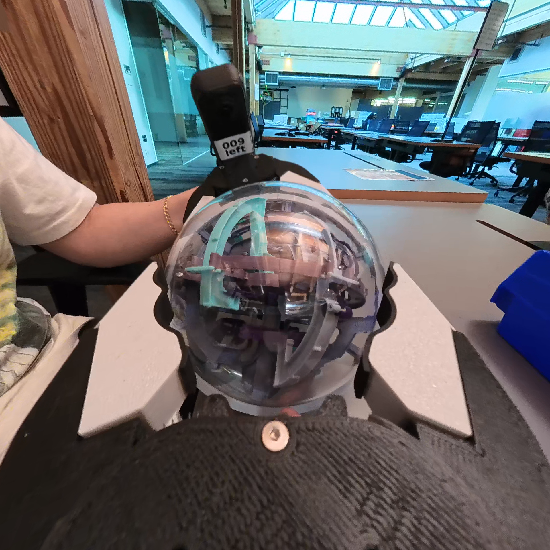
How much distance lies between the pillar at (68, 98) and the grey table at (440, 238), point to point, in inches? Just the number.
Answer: 33.6
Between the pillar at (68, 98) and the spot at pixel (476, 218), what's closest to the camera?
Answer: pillar at (68, 98)
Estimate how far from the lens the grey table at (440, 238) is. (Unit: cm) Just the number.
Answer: 47.7
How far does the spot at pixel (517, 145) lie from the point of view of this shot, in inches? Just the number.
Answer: 153.4
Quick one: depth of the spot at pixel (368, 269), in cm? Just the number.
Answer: 12.8
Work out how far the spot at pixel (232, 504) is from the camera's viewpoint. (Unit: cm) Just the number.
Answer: 4.1
